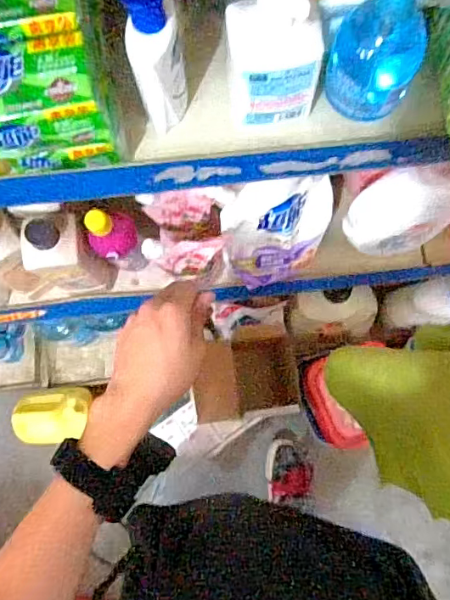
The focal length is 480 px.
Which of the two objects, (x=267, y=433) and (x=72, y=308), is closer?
(x=72, y=308)

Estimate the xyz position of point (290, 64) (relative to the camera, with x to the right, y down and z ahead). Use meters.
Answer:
(0.058, -0.209, 0.420)

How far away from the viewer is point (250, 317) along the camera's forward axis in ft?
3.616

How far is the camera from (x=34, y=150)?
1.436ft

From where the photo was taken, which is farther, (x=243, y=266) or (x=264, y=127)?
(x=243, y=266)

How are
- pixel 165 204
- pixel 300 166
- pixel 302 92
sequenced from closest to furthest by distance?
pixel 302 92 < pixel 300 166 < pixel 165 204

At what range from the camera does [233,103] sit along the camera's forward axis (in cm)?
48.2

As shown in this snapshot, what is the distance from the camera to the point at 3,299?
824mm

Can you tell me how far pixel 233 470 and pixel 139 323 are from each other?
102.8 cm

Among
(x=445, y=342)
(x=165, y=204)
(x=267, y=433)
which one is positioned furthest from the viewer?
(x=267, y=433)

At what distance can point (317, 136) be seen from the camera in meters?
0.511

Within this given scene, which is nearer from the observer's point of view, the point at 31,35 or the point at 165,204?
the point at 31,35

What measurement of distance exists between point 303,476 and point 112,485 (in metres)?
1.024

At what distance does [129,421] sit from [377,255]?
582mm

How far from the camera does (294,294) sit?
1.066m

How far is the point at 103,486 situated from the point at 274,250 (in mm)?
459

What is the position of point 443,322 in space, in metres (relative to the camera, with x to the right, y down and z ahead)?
(0.498, 0.050, 1.079)

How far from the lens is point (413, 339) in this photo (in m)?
1.130

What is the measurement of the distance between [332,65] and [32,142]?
29.9 cm

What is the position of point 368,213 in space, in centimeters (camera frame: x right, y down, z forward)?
(21.9, -13.3, 72.6)

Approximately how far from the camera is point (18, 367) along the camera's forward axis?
1.287 metres

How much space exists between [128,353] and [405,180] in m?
0.472

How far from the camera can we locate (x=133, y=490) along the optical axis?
0.418 metres
